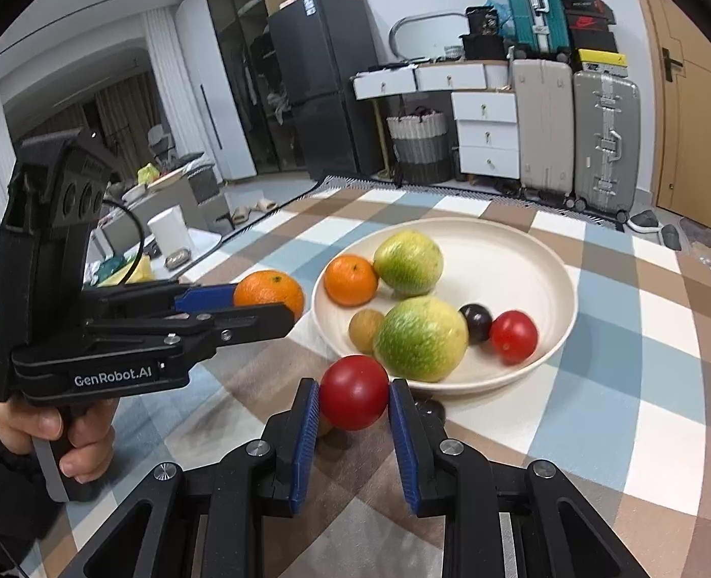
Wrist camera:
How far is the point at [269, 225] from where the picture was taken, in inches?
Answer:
The camera is 18.0 inches from the point at [269, 225].
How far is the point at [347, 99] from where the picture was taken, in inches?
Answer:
The camera is 69.0 inches from the point at [347, 99].
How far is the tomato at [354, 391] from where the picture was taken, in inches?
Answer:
The camera is 4.4 inches from the tomato at [354, 391].
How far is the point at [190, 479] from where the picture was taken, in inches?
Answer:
The camera is 2.5 inches from the point at [190, 479].
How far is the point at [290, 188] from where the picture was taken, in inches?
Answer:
The camera is 95.8 inches from the point at [290, 188].
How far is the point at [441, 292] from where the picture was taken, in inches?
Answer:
The camera is 9.5 inches from the point at [441, 292].
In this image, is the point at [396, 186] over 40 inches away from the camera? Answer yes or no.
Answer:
yes
